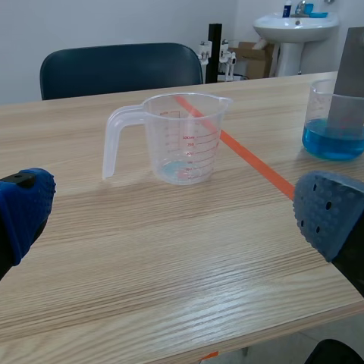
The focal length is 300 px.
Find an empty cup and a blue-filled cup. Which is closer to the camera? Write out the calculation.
Empty cup: pixel (185, 139), depth ≈ 30.1 cm
Blue-filled cup: pixel (333, 143), depth ≈ 37.0 cm
Comparison: 30.1 < 37.0
Closer to the camera: empty cup
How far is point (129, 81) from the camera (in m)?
0.781
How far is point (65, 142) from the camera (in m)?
0.461
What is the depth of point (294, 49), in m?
2.279
